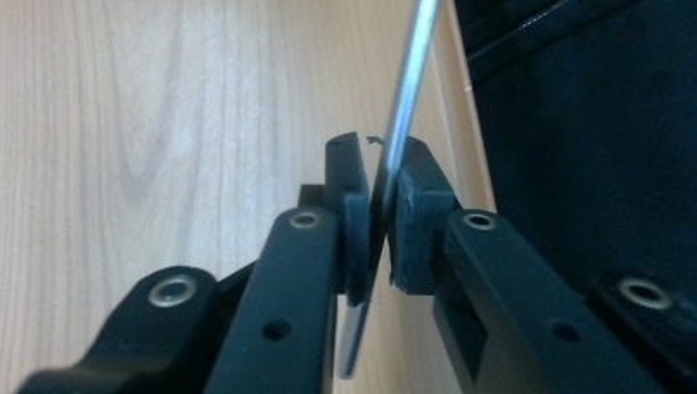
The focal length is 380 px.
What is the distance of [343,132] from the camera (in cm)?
16.0

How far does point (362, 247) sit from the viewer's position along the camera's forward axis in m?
0.081

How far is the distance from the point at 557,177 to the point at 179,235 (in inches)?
6.43

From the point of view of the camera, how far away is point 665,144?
0.134 metres

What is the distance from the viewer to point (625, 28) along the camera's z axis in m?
0.135

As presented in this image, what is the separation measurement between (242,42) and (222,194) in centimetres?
7.1

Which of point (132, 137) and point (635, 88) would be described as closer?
point (635, 88)

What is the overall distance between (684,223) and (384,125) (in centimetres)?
11.6

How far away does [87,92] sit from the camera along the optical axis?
0.552ft

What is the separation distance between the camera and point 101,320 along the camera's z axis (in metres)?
0.149

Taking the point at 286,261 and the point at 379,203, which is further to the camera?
the point at 379,203

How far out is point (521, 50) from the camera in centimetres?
16.3

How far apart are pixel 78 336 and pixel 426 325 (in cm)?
13.8

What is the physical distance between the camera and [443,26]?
0.163 meters

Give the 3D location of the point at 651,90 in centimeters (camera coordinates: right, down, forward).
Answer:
(10.8, -3.8, 13.4)

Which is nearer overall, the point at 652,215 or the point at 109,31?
the point at 652,215

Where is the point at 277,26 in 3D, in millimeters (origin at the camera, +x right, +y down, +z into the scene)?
(-32, -78, 171)

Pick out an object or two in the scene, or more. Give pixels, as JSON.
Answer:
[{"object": "thin handle", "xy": [407, 88]}]
